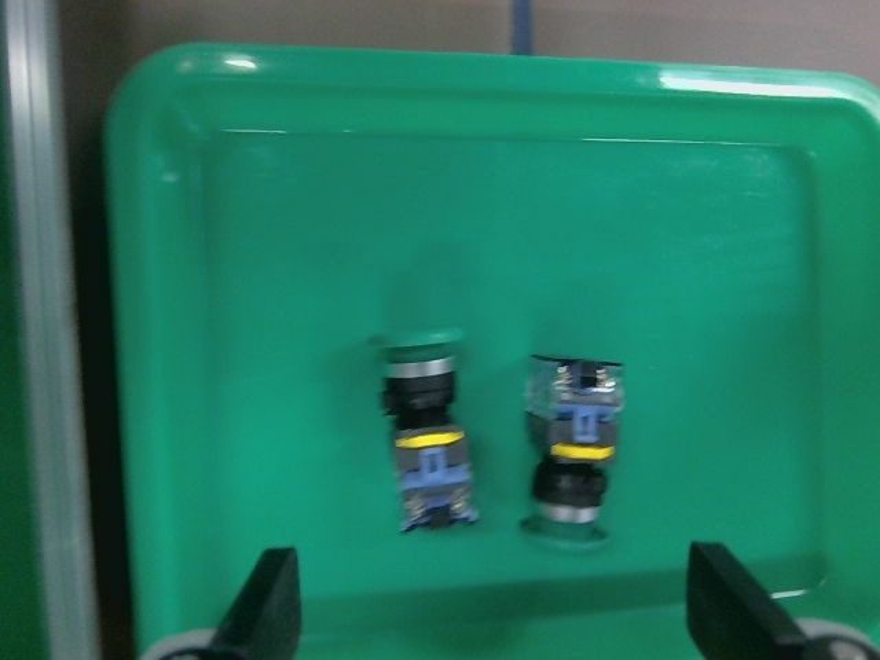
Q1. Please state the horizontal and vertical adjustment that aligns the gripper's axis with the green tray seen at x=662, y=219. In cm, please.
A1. right by 8.8 cm, up by 9.7 cm

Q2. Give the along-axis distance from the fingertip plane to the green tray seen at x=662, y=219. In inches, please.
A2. approx. 5.6 in

